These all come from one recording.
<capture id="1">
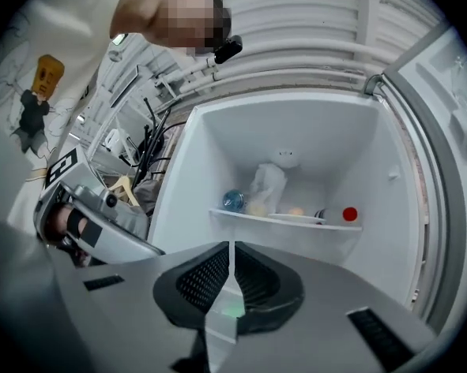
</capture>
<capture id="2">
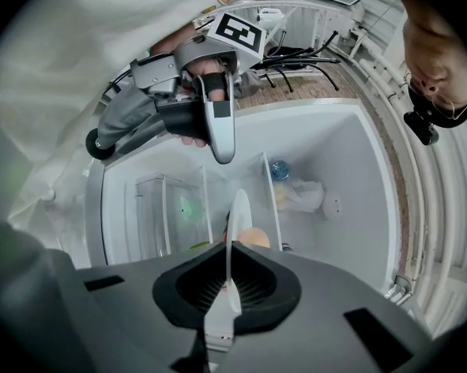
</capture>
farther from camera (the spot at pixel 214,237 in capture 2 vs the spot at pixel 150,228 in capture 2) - the spot at pixel 214,237 in capture 2
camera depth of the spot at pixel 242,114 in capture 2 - 22.2 cm
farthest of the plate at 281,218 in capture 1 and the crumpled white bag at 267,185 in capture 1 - the crumpled white bag
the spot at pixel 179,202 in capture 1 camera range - 23.7 cm
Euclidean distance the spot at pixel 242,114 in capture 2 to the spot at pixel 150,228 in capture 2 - 46.4 cm
